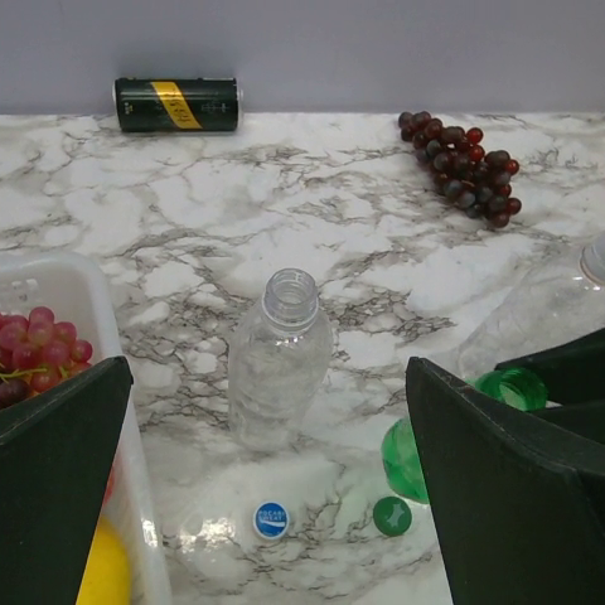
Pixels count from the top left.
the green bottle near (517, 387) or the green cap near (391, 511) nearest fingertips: green bottle
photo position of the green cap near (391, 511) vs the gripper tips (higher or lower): lower
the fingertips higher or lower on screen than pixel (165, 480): higher
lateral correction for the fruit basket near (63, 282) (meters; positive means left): 0.16
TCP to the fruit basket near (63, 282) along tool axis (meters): 0.17
